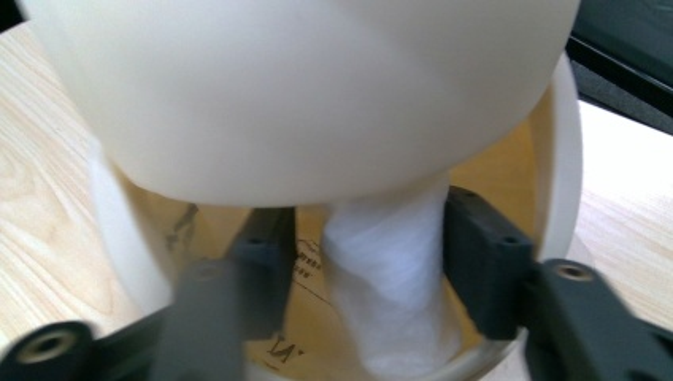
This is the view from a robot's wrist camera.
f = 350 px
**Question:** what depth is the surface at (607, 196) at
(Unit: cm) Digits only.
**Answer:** 25.7

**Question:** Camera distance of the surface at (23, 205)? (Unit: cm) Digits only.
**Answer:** 26.9

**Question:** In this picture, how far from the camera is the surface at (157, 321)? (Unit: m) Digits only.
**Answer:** 0.063

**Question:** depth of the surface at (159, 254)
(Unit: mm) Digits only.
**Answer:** 73

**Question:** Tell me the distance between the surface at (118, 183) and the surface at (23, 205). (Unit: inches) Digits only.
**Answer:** 11.1

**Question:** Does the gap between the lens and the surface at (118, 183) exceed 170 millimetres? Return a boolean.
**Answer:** false

